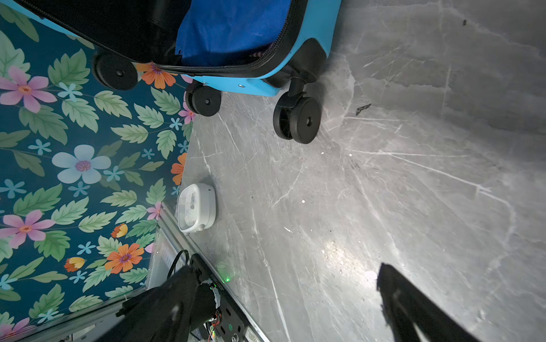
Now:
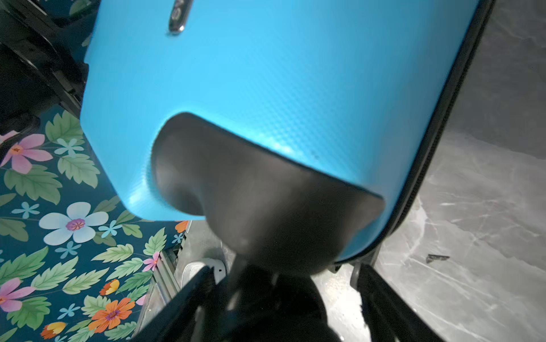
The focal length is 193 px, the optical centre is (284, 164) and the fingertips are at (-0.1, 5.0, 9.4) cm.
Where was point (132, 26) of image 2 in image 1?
out of view
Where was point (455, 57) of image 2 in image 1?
out of view
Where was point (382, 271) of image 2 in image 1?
[327, 136]
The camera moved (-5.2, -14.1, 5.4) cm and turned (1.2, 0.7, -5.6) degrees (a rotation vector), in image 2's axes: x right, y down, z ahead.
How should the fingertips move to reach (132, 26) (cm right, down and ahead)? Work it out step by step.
Match in image 1: out of view, so can't triangulate
Depth by eye: about 11.8 cm
Right of the camera: about -9.4 cm
Down from the camera: about -8.0 cm
Offset = (right, down, depth) - fingertips = (-9.4, -8.0, 11.8) - (-0.1, 5.0, 9.4) = (-9.3, -13.0, 2.4) cm
Would the fingertips close on that exact spot? no
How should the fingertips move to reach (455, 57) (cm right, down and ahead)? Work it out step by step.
Match in image 1: out of view, so can't triangulate
Depth by eye: about 9.3 cm
Right of the camera: about 8.2 cm
Down from the camera: about -4.9 cm
Offset = (right, down, depth) - fingertips = (8.2, -4.9, 9.3) - (-0.1, 5.0, 9.4) = (8.3, -9.9, -0.1) cm
Would the fingertips close on that exact spot? no
